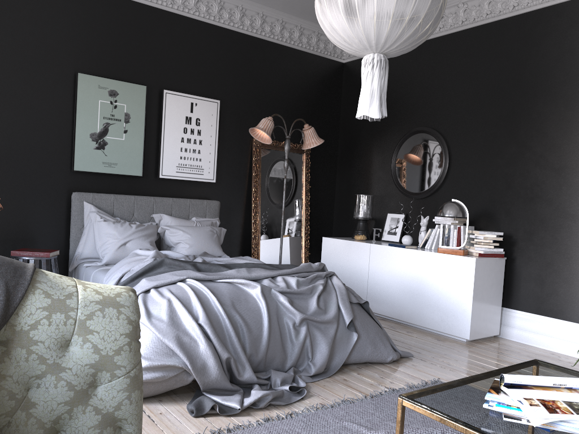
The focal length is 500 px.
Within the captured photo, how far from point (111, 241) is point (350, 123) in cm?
404

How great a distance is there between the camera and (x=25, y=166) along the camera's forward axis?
17.1 ft

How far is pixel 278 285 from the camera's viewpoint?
4112 mm

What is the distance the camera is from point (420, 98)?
21.3 ft

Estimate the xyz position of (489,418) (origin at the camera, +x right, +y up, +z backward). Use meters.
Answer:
(0.74, -0.71, -1.85)

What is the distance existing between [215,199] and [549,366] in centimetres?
473

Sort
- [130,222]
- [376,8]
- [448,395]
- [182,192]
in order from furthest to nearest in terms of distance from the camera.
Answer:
[182,192], [130,222], [376,8], [448,395]

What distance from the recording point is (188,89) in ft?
20.4

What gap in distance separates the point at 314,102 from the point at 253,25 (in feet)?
4.61

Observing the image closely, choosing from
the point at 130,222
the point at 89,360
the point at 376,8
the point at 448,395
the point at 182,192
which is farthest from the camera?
the point at 182,192

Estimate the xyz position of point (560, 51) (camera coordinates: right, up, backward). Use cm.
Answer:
(275, 178, -508)

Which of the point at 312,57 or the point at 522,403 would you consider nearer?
the point at 522,403

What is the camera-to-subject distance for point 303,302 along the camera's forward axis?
159 inches

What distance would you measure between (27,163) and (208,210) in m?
2.07

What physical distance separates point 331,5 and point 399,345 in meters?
3.28

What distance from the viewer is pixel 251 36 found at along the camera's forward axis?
22.0ft

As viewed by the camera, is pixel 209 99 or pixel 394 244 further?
pixel 209 99

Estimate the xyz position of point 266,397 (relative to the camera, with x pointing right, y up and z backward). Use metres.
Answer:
(-0.15, -1.09, -3.20)

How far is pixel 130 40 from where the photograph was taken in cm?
575

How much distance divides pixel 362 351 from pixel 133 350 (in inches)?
106

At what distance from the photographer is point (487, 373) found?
2374 millimetres

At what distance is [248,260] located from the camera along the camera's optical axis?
5396 mm

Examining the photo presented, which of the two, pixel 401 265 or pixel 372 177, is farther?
pixel 372 177
